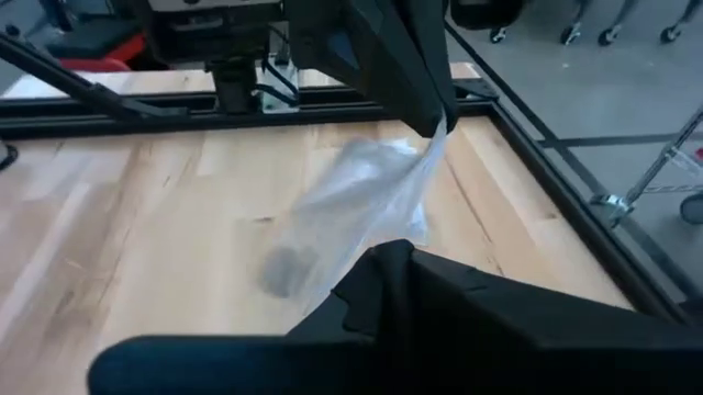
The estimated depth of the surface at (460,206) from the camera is 16 inches.
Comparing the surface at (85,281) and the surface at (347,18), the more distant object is the surface at (85,281).
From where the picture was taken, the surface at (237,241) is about 14 inches away.
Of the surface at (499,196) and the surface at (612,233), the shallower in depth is the surface at (612,233).
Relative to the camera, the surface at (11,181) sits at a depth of 16 inches.
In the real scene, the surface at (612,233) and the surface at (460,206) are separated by 6 inches, point to point.
